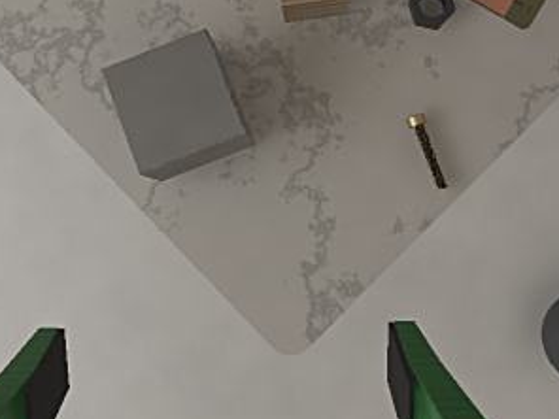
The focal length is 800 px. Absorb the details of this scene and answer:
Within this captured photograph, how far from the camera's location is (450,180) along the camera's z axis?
384 millimetres

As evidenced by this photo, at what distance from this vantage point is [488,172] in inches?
15.10

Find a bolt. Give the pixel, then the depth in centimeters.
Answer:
(427, 148), 37.9 centimeters

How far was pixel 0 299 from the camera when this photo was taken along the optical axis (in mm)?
395

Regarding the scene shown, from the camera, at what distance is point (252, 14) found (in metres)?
0.39

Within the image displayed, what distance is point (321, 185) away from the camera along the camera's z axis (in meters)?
0.39

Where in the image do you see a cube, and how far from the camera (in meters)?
[178, 106], 0.342 meters
